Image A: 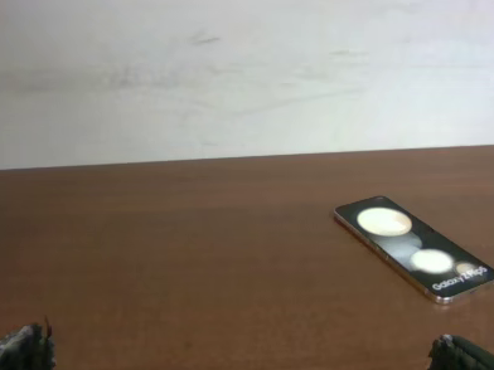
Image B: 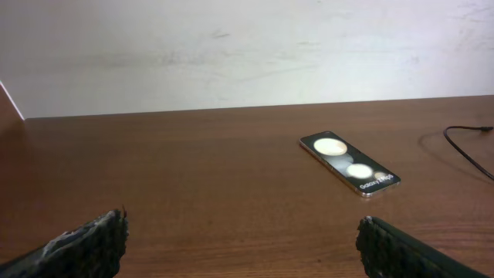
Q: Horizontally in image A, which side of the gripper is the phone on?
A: right
